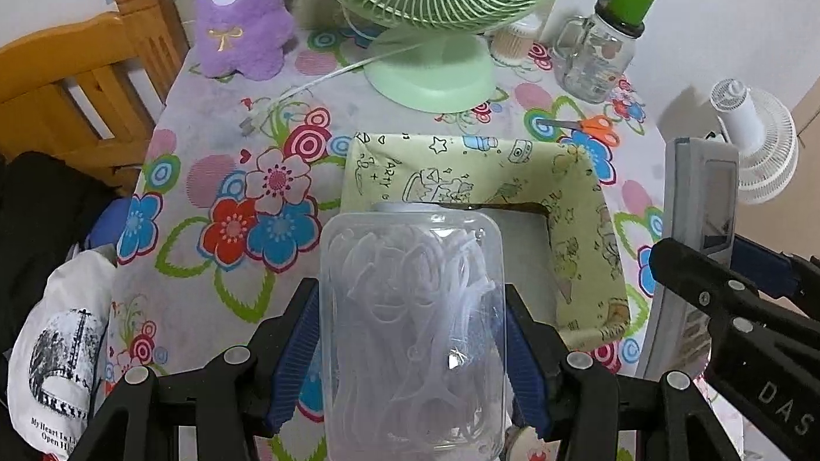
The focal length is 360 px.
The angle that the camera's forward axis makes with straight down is 25 degrees.
